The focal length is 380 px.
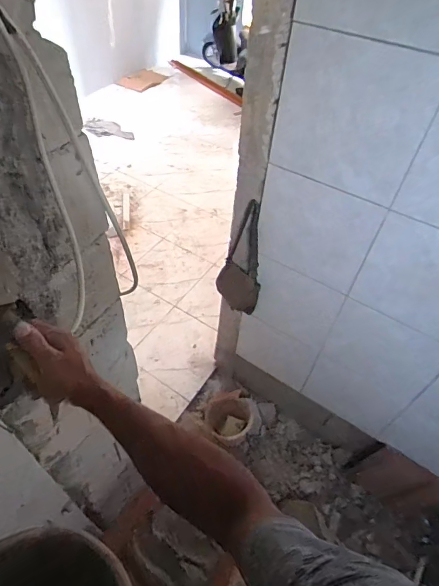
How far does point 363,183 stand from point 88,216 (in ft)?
2.771

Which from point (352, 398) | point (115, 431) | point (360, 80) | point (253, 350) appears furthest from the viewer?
point (253, 350)

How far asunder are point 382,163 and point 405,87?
0.206 metres

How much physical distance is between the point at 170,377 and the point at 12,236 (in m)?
2.034

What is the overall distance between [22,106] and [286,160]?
3.028ft

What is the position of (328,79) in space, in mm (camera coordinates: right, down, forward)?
(285, -559, 991)

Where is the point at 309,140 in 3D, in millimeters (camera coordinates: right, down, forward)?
(268, -457, 1141)

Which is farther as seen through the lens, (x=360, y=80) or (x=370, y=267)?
(x=370, y=267)

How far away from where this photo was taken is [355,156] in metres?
1.092

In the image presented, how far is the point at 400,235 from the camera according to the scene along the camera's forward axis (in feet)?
3.901

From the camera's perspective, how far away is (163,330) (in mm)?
2562

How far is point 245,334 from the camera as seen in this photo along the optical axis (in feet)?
6.928

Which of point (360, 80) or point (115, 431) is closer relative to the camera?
point (115, 431)

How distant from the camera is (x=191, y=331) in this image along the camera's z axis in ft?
8.833

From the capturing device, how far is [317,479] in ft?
7.515

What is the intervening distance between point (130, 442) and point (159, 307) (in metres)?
2.274

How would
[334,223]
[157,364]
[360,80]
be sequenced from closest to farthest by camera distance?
[360,80] < [334,223] < [157,364]

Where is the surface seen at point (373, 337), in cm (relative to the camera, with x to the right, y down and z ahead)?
(60.0, 17.1, 153.1)

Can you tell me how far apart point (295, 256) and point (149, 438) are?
111.3 centimetres

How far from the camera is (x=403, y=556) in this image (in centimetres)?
224.3

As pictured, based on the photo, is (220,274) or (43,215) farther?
(220,274)

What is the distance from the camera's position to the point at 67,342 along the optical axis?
1.539 feet

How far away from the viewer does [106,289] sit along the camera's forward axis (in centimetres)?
80.7
